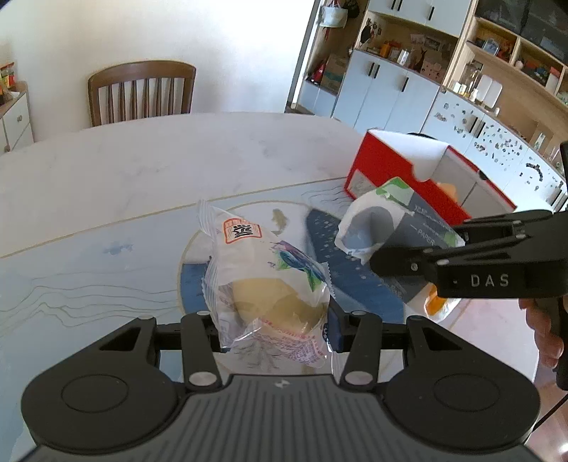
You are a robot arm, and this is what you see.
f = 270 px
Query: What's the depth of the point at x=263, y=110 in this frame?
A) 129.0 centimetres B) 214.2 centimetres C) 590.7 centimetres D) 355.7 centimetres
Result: A
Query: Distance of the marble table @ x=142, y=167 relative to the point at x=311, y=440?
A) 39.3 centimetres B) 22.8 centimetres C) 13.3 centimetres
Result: A
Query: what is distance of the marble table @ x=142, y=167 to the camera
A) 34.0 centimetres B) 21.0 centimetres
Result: A
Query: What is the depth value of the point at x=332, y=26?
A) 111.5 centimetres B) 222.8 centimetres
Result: B
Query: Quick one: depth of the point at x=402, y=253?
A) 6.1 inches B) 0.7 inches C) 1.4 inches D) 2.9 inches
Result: A
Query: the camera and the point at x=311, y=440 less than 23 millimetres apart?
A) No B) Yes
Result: A
